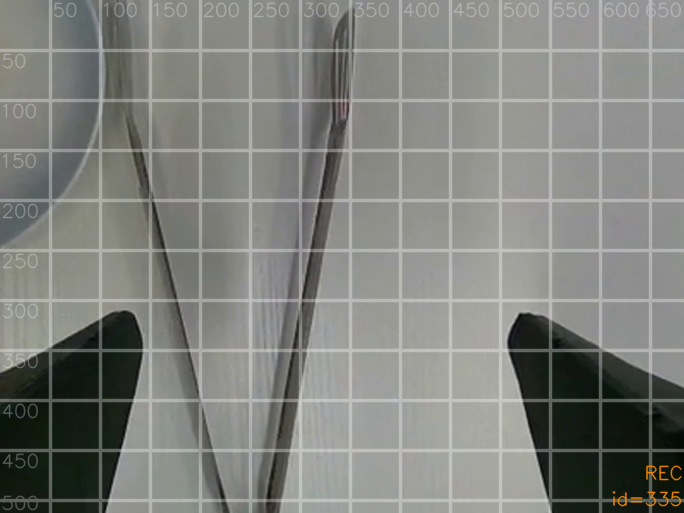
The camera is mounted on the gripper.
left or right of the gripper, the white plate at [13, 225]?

Hmm, left.

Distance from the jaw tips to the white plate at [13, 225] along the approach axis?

Approx. 106 mm.

